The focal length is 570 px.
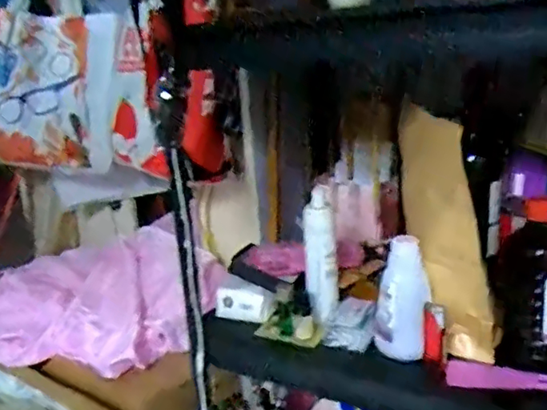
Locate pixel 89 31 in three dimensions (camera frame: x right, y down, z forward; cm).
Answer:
(-34.5, -32.5, 106.0)

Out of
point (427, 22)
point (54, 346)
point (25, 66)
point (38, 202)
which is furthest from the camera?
point (38, 202)

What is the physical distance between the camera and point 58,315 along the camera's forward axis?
96.0cm

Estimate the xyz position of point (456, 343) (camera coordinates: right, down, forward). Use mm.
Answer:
(203, 154, 637)

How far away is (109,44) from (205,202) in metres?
0.355

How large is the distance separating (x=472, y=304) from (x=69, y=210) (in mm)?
1024

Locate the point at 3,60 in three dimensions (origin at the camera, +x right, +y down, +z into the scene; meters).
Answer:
(-0.493, -0.264, 1.030)

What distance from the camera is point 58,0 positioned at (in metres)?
1.054

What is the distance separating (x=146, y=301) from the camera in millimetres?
996

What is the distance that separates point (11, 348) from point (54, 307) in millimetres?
94

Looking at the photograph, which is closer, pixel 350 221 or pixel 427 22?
pixel 427 22

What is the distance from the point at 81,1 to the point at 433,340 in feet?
2.901

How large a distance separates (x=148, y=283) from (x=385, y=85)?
0.542 m

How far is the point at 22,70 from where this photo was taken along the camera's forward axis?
1.060 m

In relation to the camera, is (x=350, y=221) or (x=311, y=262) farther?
(x=350, y=221)

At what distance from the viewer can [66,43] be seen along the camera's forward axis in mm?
1096

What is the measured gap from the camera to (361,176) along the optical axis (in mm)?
825

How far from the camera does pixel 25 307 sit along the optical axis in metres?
1.045

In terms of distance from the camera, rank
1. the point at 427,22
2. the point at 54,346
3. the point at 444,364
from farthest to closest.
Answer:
the point at 54,346, the point at 427,22, the point at 444,364

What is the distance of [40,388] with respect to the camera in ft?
3.616

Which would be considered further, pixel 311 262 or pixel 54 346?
pixel 54 346

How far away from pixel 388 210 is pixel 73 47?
2.267ft

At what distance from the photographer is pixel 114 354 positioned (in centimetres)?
89.4
